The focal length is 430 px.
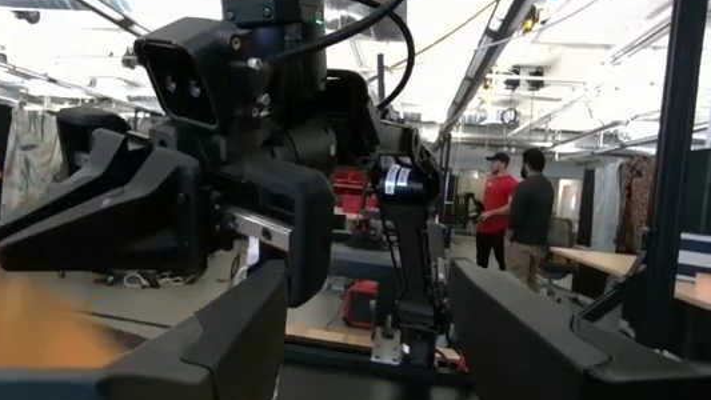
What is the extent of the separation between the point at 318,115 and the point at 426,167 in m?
0.280

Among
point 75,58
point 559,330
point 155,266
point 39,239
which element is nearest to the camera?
point 559,330

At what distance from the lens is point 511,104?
537.6cm

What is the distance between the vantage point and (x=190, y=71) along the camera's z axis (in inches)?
7.96

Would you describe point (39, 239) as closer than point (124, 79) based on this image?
Yes

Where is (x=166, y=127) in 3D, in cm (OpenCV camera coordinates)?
(-9.9, -3.8, 21.9)

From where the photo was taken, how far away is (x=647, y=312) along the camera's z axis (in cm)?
73.1

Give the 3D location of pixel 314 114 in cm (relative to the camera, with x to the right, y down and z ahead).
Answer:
(-2.9, -5.9, 29.6)

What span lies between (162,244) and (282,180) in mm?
66

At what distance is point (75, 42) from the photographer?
489.8cm

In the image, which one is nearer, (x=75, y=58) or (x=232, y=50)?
(x=232, y=50)

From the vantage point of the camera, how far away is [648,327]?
72.9 cm

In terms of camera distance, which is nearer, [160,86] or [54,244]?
[54,244]

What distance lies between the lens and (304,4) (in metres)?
0.248

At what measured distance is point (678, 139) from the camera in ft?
2.379

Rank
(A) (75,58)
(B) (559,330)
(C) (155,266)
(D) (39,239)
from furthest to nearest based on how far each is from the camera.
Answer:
(A) (75,58) > (C) (155,266) > (D) (39,239) > (B) (559,330)

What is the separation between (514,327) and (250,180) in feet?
0.464

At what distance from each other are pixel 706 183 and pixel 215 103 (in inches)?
168.05

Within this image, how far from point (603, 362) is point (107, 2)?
16.413 ft

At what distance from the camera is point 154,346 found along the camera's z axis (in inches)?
2.43

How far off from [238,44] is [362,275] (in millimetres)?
962

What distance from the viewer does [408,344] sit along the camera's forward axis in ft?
2.534

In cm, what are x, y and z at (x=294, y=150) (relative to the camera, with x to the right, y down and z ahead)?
(-3.8, -3.0, 26.3)
